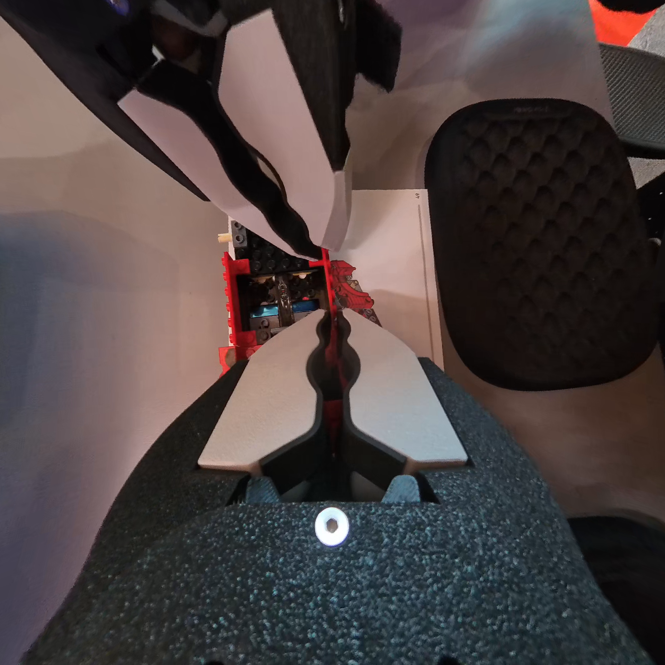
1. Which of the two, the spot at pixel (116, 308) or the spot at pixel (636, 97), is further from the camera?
The spot at pixel (636, 97)
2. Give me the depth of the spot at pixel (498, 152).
16.9 centimetres
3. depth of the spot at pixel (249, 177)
11.2 centimetres
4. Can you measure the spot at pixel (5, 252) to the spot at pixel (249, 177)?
16.7 centimetres
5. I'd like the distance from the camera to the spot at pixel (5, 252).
16.3 centimetres
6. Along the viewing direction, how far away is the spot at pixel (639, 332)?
16.1 centimetres
